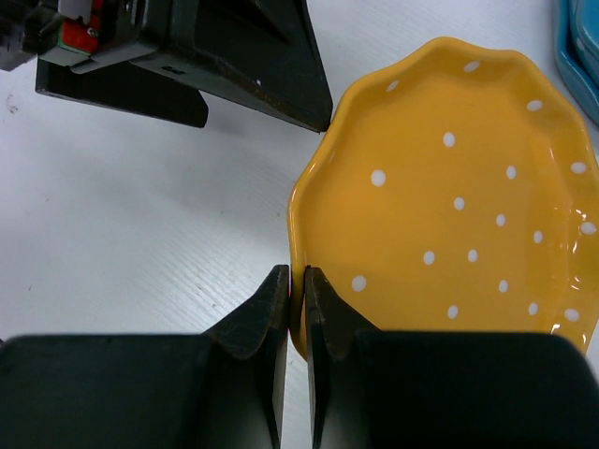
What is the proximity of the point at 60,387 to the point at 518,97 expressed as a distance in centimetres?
22.0

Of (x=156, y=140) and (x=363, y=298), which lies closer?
(x=363, y=298)

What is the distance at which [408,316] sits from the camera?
0.168m

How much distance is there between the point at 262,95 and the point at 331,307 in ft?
0.219

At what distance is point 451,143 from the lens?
184 mm

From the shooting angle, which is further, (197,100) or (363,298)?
(197,100)

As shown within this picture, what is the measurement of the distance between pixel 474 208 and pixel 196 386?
18.9cm

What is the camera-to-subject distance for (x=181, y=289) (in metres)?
0.253

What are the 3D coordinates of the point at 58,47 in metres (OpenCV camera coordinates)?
(-0.060, -0.044, 0.091)

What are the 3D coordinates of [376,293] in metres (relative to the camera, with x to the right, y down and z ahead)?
(0.036, 0.031, 0.163)

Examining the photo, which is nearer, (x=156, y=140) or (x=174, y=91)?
(x=174, y=91)

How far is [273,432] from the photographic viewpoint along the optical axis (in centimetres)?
9.6

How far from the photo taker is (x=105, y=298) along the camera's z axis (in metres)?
0.260

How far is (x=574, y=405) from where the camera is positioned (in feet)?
0.097

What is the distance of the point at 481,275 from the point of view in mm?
189

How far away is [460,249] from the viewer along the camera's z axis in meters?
0.187

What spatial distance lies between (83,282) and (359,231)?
0.211 metres

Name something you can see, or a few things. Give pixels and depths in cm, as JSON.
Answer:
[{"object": "orange-yellow plate", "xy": [449, 206], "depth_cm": 18.6}]
